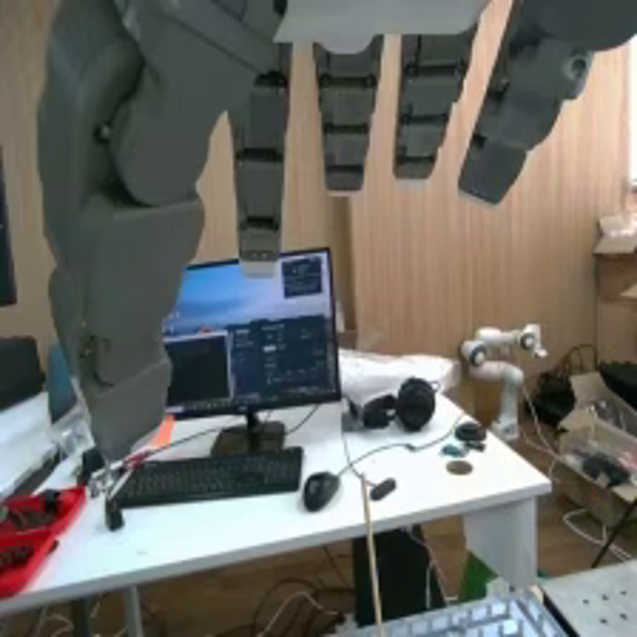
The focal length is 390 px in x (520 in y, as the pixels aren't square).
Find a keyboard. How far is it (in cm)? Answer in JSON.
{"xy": [263, 473], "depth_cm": 92.5}
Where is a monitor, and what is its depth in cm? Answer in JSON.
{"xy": [234, 342], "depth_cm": 108.2}
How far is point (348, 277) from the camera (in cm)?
280.9
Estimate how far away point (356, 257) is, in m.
2.61
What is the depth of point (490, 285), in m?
2.77
